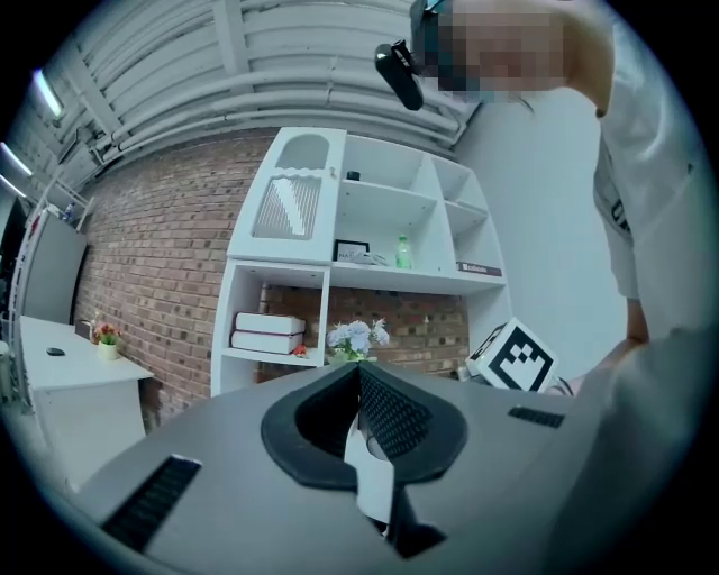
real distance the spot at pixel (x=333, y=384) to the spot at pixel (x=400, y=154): 94 centimetres
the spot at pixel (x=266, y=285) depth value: 71 centimetres
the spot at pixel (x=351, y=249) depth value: 73 centimetres
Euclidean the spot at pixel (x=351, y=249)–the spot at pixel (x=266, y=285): 41 centimetres
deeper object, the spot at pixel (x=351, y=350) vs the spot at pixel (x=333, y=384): The spot at pixel (x=351, y=350)
